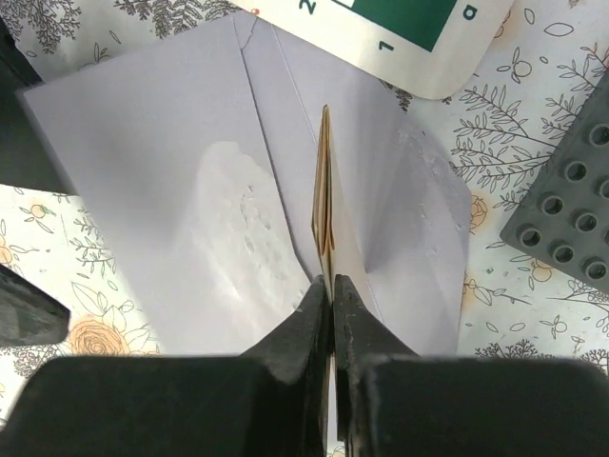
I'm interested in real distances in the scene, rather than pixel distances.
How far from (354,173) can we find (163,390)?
16.6 cm

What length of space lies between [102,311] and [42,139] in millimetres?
106

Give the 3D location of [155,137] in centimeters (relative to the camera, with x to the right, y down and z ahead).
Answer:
(-7.0, -4.3, 20.0)

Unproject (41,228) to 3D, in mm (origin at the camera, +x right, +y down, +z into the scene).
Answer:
(-148, 0, 243)

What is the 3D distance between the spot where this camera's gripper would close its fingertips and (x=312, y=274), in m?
0.065

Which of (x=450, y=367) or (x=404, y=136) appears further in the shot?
(x=404, y=136)

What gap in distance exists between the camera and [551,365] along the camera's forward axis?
0.103ft

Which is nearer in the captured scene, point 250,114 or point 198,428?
point 198,428

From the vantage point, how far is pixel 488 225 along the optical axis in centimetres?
18.4

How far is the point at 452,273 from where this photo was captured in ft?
0.639

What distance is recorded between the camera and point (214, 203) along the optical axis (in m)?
0.208

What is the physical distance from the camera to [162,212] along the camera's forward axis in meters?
0.215

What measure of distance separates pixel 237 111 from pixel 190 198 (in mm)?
49

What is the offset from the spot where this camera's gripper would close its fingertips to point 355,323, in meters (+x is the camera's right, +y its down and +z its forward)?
(0.001, 0.002, -0.054)

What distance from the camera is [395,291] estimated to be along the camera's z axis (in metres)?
0.203

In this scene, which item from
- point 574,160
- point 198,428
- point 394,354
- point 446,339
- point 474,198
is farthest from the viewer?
point 446,339

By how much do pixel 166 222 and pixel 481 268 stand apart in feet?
0.523

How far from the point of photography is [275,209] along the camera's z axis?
0.668 ft

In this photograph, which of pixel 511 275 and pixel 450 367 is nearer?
pixel 450 367

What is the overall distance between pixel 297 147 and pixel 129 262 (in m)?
0.114

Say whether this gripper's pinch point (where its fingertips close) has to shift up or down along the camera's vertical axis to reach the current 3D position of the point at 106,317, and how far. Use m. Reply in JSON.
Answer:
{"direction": "down", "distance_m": 0.033}

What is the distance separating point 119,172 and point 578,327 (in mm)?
235

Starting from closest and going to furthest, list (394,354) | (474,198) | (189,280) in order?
(394,354), (474,198), (189,280)

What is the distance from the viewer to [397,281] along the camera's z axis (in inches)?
7.95

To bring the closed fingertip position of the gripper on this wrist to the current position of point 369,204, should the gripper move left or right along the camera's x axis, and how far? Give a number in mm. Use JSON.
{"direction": "right", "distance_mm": 21}

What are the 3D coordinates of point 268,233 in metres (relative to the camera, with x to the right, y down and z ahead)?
(-0.017, 0.003, 0.208)

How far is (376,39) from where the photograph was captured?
0.172 metres
